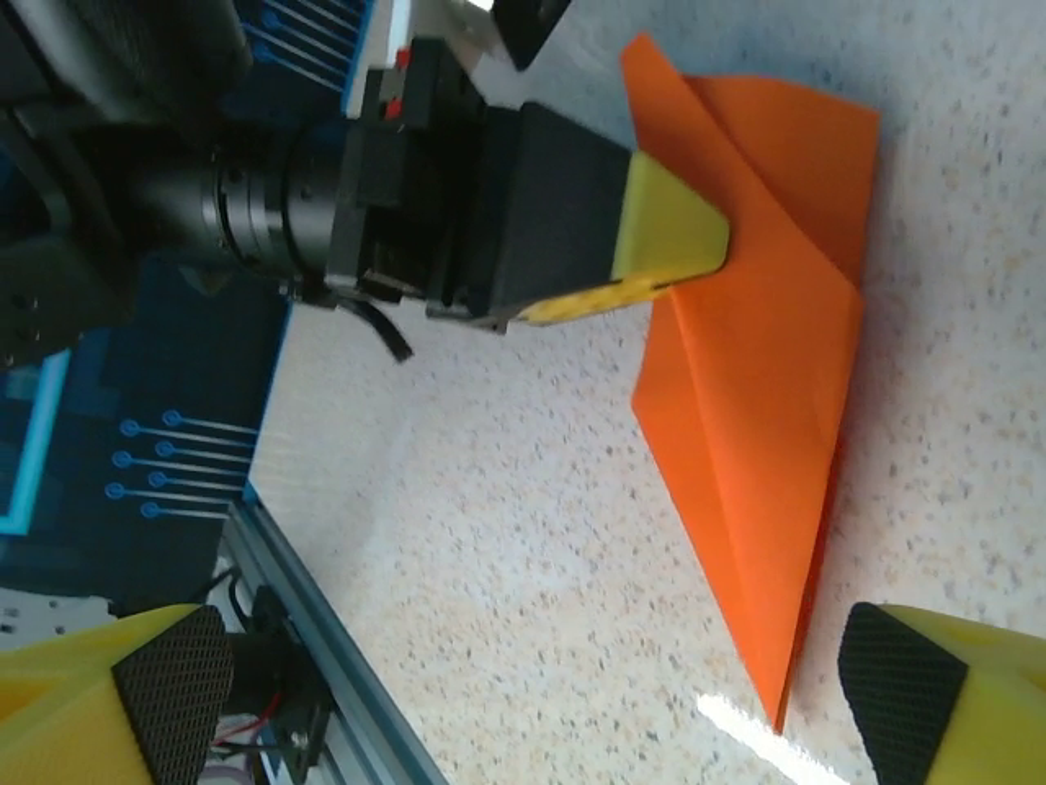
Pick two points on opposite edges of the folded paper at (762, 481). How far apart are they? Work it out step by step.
Actual size ≈ 19.9 cm
Edges: (749, 77), (770, 719)
Size in pixels = √((770 - 749)² + (719 - 77)²) = 642 px
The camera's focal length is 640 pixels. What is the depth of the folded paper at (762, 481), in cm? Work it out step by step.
Depth = focal length × actual size / size in pixels = 640 × 19.9 / 642 = 19.8 cm
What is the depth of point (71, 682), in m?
0.067
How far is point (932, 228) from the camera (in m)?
0.188
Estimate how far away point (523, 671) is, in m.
0.294
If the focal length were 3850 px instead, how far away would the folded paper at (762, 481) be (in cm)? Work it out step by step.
Depth = focal length × actual size / size in pixels = 3850 × 19.9 / 642 = 119.3 cm
